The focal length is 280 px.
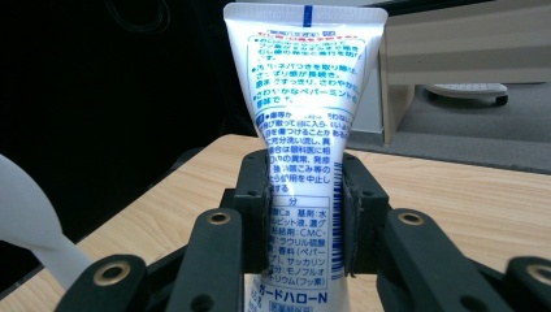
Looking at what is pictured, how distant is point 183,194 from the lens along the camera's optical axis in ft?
1.459

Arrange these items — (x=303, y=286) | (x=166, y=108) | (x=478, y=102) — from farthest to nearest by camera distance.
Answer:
(x=478, y=102), (x=166, y=108), (x=303, y=286)

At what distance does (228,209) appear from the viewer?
0.244 ft

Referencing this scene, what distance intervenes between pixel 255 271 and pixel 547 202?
33.9 centimetres

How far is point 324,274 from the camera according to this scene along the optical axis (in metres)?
0.080

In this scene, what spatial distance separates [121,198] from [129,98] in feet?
0.950

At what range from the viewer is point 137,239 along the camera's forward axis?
380 mm

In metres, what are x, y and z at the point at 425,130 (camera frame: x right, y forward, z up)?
(0.770, 1.438, 0.128)

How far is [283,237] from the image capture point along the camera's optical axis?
8.2 cm

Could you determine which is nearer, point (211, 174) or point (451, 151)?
point (211, 174)

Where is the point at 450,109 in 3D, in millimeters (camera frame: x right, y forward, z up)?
(964, 1544, 252)

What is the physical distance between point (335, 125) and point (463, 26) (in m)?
1.248

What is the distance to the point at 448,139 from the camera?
132.8 cm

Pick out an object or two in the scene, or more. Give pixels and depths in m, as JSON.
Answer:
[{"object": "tube", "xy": [304, 98], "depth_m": 0.089}]

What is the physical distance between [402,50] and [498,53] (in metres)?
0.331

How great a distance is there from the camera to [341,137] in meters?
0.087

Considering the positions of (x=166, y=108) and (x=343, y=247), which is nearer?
(x=343, y=247)

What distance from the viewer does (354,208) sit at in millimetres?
75
